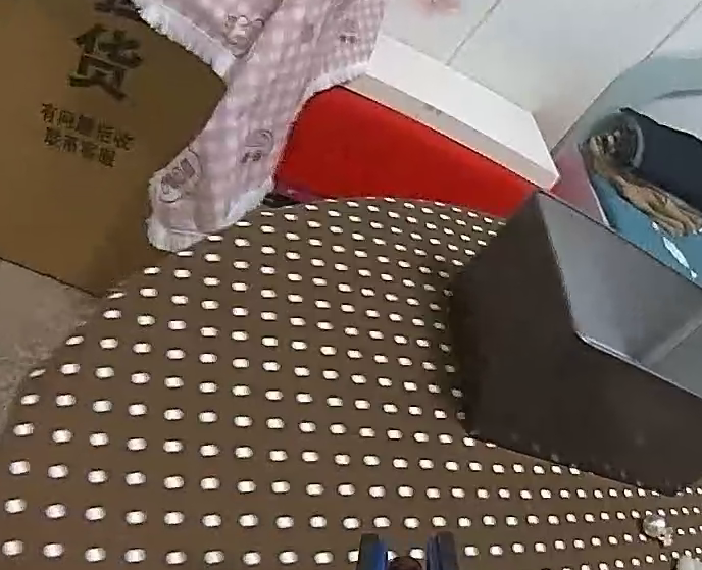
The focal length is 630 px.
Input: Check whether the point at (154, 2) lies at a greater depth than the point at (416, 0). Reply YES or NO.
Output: NO
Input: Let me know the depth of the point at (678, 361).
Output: 328 mm
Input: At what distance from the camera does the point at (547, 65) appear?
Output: 1516 mm
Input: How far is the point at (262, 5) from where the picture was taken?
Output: 673 mm
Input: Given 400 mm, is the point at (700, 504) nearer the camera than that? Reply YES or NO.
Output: YES
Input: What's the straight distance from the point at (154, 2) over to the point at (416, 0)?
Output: 945 mm
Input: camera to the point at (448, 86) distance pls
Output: 1430 mm
